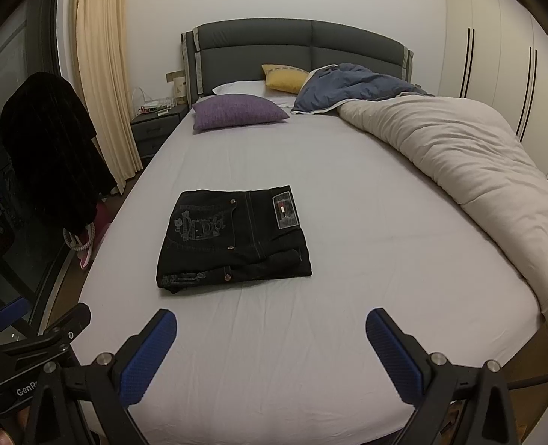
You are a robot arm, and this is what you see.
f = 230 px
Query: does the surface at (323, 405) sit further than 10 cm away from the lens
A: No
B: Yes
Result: B
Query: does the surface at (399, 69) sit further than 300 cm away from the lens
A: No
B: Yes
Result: A
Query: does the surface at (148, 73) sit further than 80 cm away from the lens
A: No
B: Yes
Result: B
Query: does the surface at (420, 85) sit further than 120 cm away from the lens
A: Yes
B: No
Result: A
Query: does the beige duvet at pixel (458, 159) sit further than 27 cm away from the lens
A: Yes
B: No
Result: A
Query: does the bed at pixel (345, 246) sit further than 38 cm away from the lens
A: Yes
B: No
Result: A
